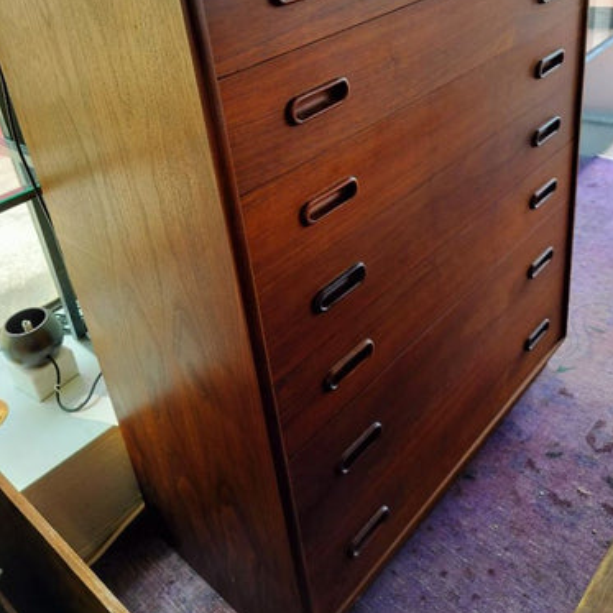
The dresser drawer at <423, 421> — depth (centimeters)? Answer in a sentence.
In camera coordinates, the dresser drawer at <423, 421> has a depth of 155.3 cm.
